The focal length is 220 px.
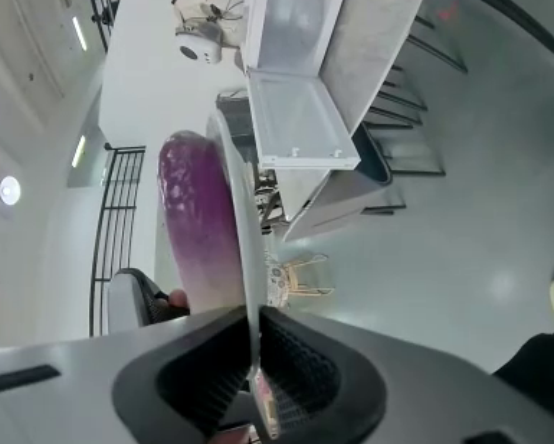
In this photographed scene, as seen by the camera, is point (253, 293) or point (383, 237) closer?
point (253, 293)

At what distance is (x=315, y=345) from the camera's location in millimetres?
74

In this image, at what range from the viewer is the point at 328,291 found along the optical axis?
2211mm

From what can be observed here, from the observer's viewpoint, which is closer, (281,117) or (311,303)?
(281,117)

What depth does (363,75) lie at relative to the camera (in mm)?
448

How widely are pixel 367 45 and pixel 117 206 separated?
4.795m

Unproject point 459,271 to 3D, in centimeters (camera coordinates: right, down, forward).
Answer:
(88.5, 25.1, 88.4)

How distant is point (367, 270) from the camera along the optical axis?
1.611 m

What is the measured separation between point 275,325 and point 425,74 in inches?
54.79

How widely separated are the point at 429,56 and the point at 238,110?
2.934m

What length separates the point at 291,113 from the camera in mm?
516

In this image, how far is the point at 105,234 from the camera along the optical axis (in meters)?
3.551

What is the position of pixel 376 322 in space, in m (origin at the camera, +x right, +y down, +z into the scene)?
(0.756, 0.763, 1.520)

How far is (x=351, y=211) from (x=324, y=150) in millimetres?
467

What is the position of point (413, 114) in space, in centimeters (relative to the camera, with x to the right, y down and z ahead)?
(77.3, -58.5, 103.0)

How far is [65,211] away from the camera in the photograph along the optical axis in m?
3.404

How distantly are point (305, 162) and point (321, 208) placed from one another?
29.6 cm

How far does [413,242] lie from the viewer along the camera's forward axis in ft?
3.850

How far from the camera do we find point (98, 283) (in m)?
3.289

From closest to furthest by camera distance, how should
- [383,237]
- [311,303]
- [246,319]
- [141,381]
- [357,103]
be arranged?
[141,381]
[246,319]
[357,103]
[383,237]
[311,303]

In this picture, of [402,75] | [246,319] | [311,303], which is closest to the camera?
[246,319]

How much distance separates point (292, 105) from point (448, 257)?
3.426 ft

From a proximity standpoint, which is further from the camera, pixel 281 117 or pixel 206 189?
pixel 281 117
